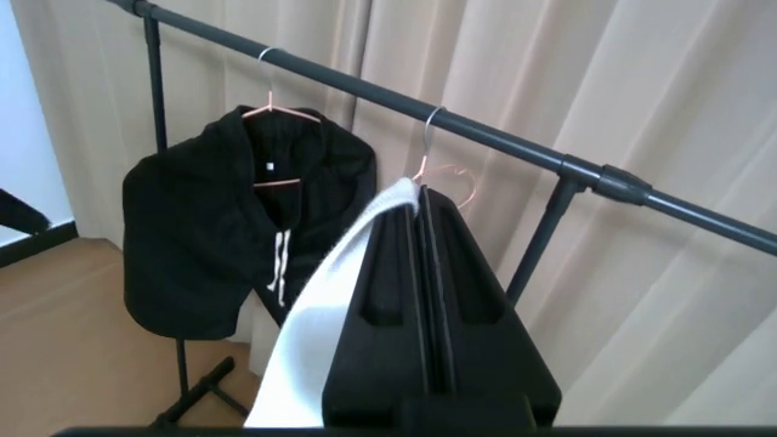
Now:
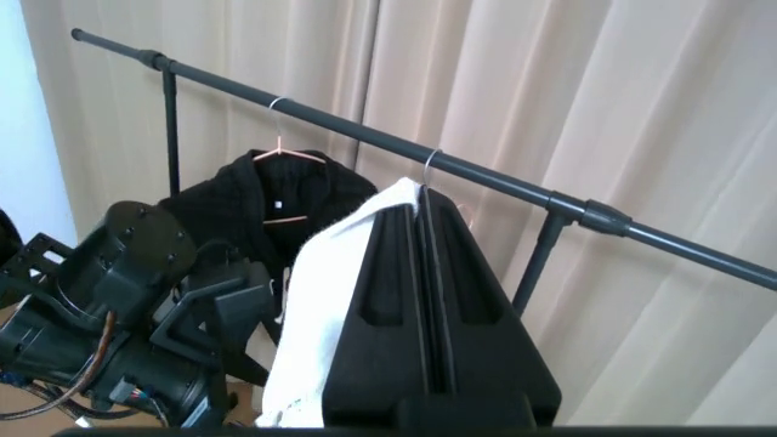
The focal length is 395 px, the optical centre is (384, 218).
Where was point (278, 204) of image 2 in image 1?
[270, 166]
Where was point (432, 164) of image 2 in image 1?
[434, 122]
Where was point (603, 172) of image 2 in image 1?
[620, 136]
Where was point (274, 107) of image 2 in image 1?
[264, 58]
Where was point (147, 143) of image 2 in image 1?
[138, 100]
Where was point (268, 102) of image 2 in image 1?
[257, 53]
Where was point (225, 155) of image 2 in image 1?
[218, 113]
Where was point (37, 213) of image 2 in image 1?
[29, 171]
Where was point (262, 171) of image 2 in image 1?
[252, 130]
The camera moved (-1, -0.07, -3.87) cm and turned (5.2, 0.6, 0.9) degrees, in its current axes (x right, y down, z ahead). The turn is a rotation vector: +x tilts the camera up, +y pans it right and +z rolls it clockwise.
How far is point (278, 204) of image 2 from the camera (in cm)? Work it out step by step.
Same point in image 1: (270, 166)
Lens distortion: small
With the camera's turn undone = (270, 166) rotated by (-5.2, -0.6, -0.9) degrees = (266, 204)
Parallax in x = 266 − 278 = -12 px
Pixels from centre = 266 − 384 = -118 px
Depth = (focal length × move right − pixels from centre × move ahead) ÷ parallax = (395 × (-1) − (-118) × (-3.87)) ÷ (-12) = (-395 − 456.66) ÷ (-12) = -851.66 ÷ (-12) = 71.0 cm
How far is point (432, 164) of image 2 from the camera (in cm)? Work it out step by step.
Same point in image 1: (434, 122)
Lens distortion: small
With the camera's turn undone = (434, 122) rotated by (-5.2, -0.6, -0.9) degrees = (428, 159)
Parallax in y = 159 − 164 = -5 px, too small to triangulate
Depth by eye ≈ 51.4 cm
